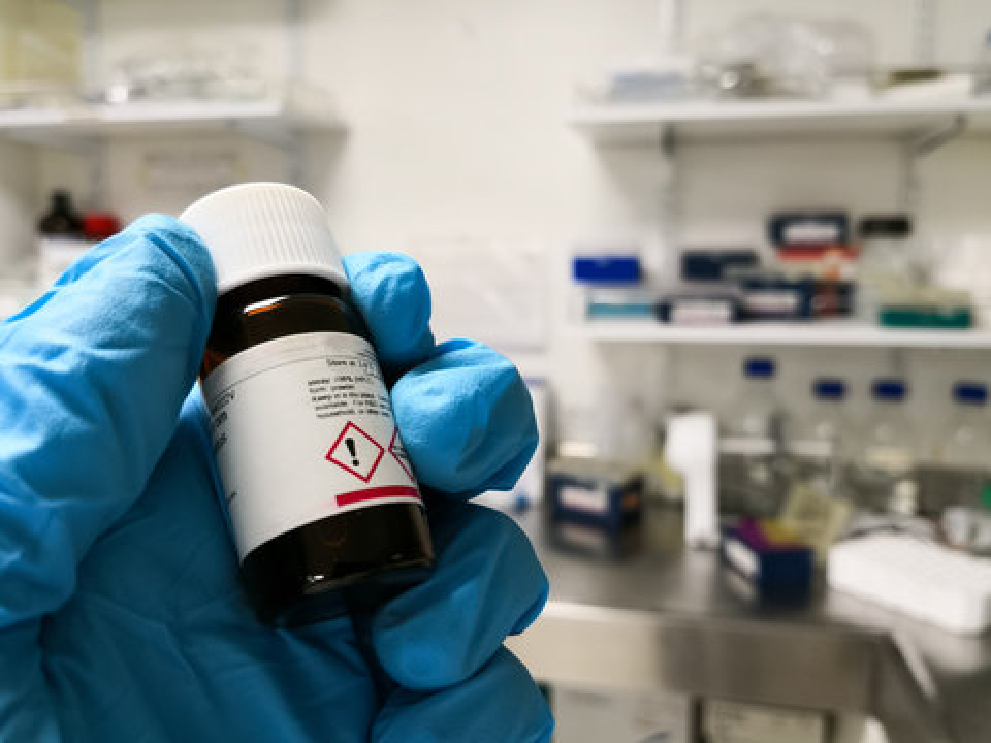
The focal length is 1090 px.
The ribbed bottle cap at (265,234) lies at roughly 17.8 centimeters from the camera.
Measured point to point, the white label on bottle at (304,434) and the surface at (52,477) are 3.8 centimeters apart.
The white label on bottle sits 16.2 centimeters from the camera.
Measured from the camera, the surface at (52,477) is 16.1 centimeters away.
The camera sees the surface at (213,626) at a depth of 18.4 centimeters.
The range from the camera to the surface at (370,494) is 16.1 centimeters.
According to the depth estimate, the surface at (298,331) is 16.8 centimeters from the camera.
